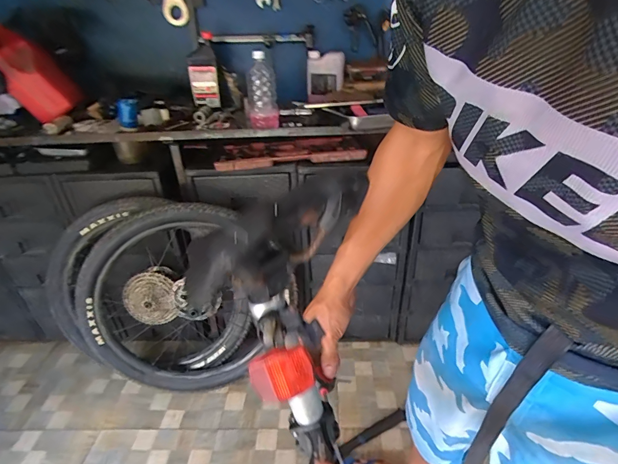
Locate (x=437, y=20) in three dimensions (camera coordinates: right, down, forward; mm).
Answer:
(85, -140, 244)

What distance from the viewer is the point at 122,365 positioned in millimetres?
1225

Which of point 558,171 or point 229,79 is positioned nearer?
point 558,171

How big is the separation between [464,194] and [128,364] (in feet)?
4.107

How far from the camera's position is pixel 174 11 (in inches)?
50.19

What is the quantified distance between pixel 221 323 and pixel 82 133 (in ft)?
2.573

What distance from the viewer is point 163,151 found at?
113.4 centimetres

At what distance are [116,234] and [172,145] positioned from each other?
0.311 m

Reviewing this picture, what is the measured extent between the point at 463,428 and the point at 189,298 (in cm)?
94.7

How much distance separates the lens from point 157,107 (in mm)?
1230

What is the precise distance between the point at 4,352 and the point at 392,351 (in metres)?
1.602

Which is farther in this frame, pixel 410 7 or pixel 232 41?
pixel 232 41

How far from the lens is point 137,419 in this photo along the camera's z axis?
1.245 metres

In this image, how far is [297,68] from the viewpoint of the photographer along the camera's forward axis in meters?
1.303

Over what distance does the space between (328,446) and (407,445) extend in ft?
2.859

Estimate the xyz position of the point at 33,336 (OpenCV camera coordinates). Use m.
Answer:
(-1.223, 0.465, 1.629)

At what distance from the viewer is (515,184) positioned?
9.97 inches

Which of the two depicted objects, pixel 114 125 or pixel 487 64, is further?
pixel 114 125

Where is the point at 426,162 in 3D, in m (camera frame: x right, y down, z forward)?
(0.150, -0.088, 0.464)

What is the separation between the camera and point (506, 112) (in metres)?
0.228

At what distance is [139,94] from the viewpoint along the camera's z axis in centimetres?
123.9

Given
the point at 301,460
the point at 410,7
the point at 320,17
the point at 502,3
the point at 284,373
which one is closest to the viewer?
the point at 502,3

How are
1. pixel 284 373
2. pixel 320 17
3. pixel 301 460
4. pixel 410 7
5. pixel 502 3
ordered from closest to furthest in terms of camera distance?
1. pixel 502 3
2. pixel 410 7
3. pixel 284 373
4. pixel 301 460
5. pixel 320 17
